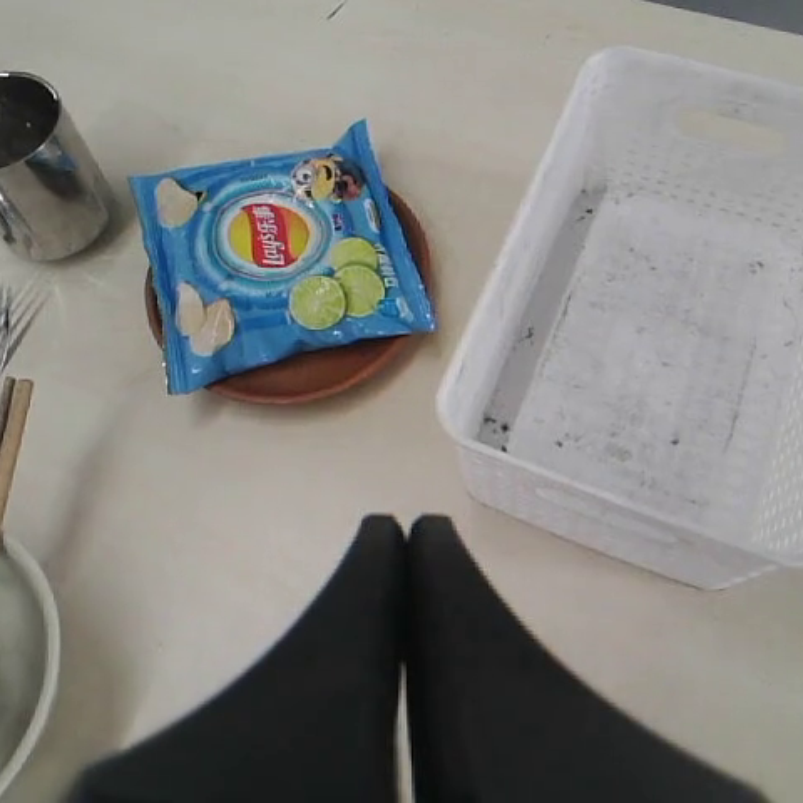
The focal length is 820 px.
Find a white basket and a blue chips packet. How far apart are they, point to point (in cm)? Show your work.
White basket: at (658, 392), depth ~ 40.4 cm
Blue chips packet: at (278, 255), depth ~ 40.4 cm
Gap across the image ~ 19.7 cm
Depth gap = 40.4 - 40.4 = 0.0 cm
Straight-line distance = sqrt(gap across the image**2 + depth gap**2) = sqrt(19.7**2 + 0.0**2) = 19.7 cm
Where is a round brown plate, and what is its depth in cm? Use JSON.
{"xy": [315, 375], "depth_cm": 41.0}
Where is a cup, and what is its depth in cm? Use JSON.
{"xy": [4, 138], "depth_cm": 43.4}
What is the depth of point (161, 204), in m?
0.430
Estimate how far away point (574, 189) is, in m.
0.446
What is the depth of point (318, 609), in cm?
8.8
